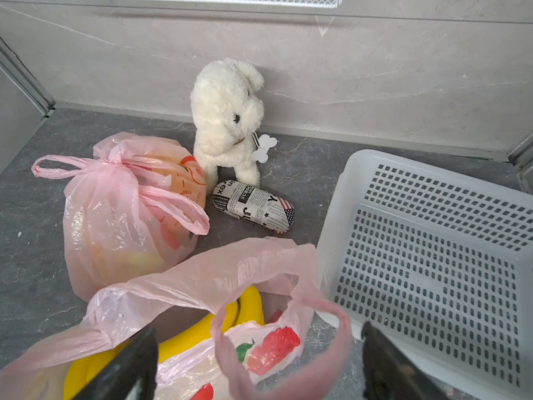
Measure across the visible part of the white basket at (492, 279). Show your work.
True span ≈ 26.4 cm
Edge pixels: (458, 387), (519, 191)
Span in the image = √((519 - 458)² + (387 - 191)²) = 205 px
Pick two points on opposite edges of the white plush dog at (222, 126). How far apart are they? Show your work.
True span ≈ 9.2 cm
Edge pixels: (196, 126), (258, 126)
Span in the image = 258 - 196 = 62 px
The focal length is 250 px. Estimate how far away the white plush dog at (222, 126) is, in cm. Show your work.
Depth = focal length · true span / span in the image = 250 · 9.2 / 62 = 37.1 cm
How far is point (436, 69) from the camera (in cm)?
43.3
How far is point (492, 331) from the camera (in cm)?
37.3
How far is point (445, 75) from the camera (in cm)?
43.7
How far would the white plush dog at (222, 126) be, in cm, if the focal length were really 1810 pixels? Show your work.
Depth = focal length · true span / span in the image = 1810 · 9.2 / 62 = 268.6 cm
